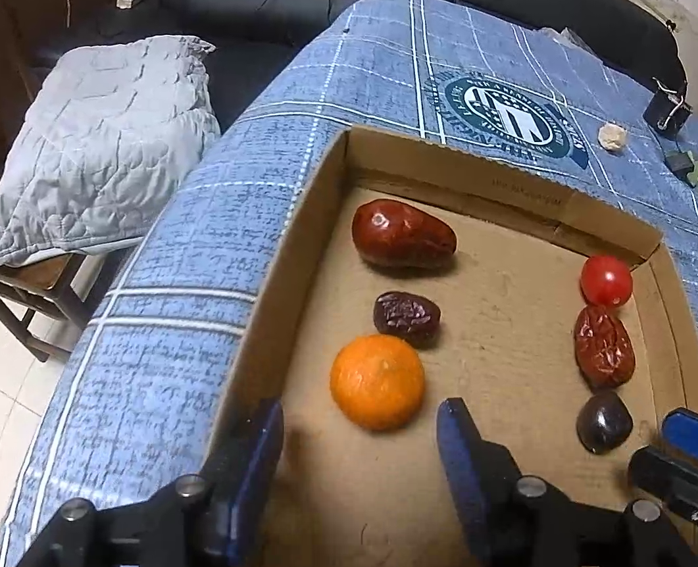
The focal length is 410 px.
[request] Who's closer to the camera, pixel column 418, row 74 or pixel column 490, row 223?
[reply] pixel column 490, row 223
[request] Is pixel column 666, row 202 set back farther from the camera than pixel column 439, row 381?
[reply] yep
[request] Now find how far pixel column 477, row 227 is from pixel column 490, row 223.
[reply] about 0.4 inches
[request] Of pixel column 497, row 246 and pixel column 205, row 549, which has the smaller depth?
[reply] pixel column 205, row 549
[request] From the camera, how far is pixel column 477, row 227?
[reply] about 8.2 inches
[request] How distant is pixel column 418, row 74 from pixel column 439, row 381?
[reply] about 10.7 inches
